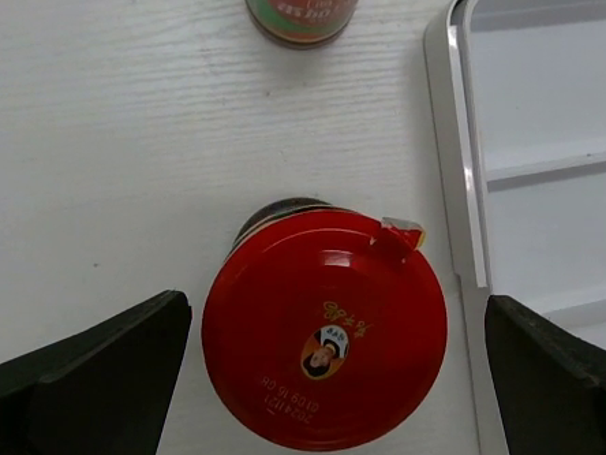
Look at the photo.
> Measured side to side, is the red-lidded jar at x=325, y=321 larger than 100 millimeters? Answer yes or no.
No
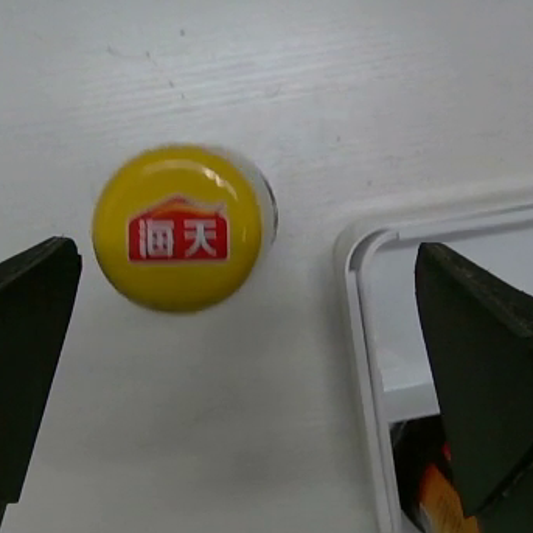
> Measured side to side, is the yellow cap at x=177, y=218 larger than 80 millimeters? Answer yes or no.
No
